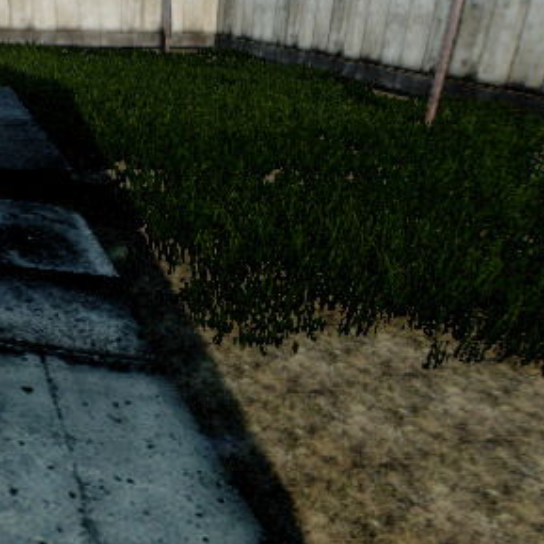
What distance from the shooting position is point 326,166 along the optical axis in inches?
454

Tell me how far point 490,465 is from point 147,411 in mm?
2642

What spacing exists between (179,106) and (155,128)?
371 cm

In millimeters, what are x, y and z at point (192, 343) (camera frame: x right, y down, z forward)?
(-801, 722, 5906)

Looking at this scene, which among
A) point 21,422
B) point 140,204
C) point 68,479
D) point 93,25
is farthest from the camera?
point 93,25

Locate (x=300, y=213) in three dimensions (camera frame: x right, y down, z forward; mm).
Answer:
(347, -812, 9142)

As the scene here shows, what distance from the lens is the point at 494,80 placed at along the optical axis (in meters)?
20.3

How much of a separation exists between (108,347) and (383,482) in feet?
8.58

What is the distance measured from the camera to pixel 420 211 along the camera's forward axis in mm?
10162

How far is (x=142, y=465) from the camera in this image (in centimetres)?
391

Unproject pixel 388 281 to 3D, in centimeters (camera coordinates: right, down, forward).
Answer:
(117, 13, 665)

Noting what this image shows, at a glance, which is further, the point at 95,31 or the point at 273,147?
the point at 95,31

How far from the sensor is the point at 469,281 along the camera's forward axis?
720cm

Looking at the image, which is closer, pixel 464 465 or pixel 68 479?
pixel 68 479

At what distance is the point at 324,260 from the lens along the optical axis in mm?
7656

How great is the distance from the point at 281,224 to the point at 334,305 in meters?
2.39

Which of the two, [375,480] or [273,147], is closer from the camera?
[375,480]

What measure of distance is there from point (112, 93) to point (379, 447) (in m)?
15.1

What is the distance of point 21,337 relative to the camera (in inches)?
191

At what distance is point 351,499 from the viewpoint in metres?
4.23

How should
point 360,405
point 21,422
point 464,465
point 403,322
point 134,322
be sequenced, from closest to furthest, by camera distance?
point 21,422 < point 464,465 < point 360,405 < point 134,322 < point 403,322

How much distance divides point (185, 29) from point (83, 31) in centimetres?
599

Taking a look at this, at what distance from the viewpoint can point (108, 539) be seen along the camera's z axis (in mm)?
3151
